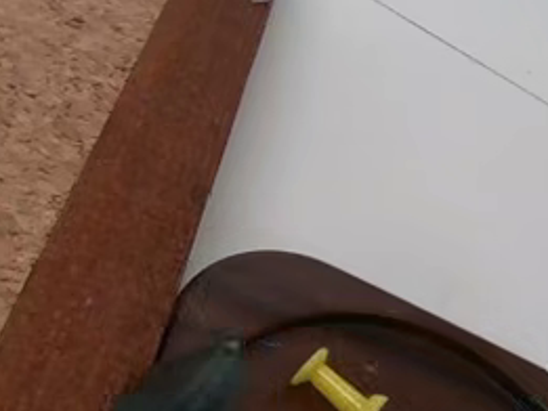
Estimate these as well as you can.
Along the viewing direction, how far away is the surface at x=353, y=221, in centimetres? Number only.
16.8
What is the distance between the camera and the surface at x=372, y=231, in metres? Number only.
0.169
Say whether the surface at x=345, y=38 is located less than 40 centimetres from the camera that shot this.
Yes.
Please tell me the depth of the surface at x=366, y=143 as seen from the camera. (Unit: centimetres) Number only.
18.7
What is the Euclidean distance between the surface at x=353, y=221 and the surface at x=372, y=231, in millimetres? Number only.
5
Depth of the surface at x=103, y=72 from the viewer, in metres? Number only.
0.140
